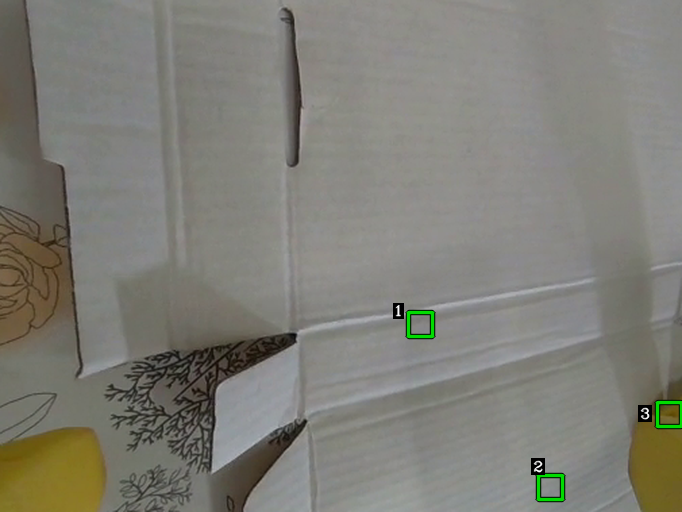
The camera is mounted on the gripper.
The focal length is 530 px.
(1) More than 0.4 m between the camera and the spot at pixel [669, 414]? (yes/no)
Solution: No.
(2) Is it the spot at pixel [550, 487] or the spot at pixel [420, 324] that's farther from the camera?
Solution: spot at pixel [550, 487]
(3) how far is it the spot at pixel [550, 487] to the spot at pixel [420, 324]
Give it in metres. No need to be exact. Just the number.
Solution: 0.10
